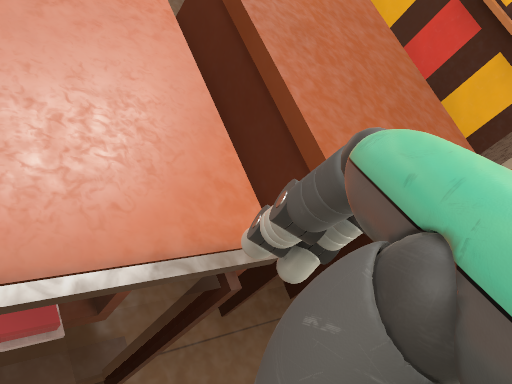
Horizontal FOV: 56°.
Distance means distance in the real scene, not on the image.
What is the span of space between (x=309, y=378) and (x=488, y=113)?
9.175 feet

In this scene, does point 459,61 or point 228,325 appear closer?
point 228,325

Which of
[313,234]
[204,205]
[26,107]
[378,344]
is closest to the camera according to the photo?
[378,344]

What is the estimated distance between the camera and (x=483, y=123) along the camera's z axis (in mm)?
2594

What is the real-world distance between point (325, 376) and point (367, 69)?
6.332 ft

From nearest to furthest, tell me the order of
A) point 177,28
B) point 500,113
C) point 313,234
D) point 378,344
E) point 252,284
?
1. point 378,344
2. point 313,234
3. point 177,28
4. point 252,284
5. point 500,113

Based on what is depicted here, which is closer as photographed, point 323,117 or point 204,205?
point 204,205

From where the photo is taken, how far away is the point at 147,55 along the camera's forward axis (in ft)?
3.900

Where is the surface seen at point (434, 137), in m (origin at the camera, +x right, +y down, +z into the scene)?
(0.049, -0.015, 0.131)

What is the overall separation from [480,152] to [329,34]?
1.239 m

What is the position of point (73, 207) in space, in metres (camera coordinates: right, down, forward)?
(-0.319, 0.027, 0.845)

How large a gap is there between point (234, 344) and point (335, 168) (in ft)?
6.276

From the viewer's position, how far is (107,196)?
0.896m

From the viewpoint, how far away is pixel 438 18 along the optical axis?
2.761 m

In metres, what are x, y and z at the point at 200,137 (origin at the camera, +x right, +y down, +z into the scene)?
(-0.129, -0.127, 1.128)

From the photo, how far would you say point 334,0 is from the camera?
212.9 centimetres

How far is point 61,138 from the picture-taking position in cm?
91.2

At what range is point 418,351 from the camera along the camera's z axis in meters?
0.090

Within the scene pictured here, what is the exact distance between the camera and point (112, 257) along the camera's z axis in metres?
0.832

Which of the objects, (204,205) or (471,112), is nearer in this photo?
(204,205)

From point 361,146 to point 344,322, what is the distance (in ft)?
0.221

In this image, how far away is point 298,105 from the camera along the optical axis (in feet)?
4.818

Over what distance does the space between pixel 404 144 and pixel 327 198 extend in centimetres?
4.9
